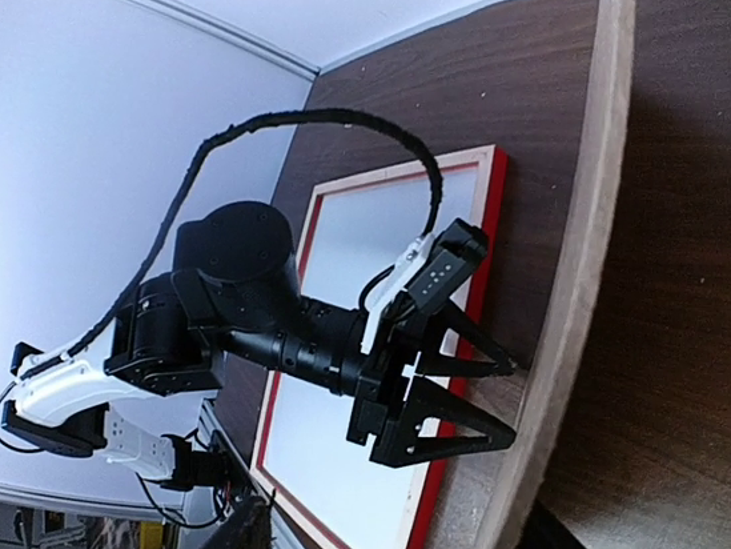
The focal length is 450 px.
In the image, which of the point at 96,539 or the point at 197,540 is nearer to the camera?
the point at 197,540

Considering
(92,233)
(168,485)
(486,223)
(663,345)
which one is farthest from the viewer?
(92,233)

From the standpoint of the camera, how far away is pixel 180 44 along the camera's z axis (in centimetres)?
75.3

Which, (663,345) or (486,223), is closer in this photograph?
(663,345)

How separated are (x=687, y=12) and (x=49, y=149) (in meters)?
0.91

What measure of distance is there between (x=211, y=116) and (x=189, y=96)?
60 millimetres

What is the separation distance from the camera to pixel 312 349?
0.28 m

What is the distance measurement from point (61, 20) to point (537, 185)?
851mm

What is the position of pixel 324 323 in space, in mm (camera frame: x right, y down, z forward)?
(-27, 31, 291)

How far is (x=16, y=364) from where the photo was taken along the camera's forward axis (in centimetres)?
35.7

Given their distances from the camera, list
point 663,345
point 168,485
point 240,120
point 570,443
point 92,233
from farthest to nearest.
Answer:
point 240,120 > point 92,233 > point 168,485 > point 570,443 > point 663,345

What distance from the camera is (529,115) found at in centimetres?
38.2

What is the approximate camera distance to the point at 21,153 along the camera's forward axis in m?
0.62

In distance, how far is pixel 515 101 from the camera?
401 millimetres

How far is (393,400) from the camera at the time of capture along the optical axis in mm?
264

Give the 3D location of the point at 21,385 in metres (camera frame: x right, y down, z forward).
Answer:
(-0.331, 0.105, 0.339)

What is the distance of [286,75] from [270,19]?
16.9 cm

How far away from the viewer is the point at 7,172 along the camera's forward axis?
612 millimetres

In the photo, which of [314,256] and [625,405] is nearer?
[625,405]

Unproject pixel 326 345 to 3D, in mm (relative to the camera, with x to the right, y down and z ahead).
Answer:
(-24, 45, 283)

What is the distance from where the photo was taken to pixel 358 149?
2.045ft

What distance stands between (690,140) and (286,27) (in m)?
0.71

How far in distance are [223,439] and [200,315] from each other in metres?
0.59
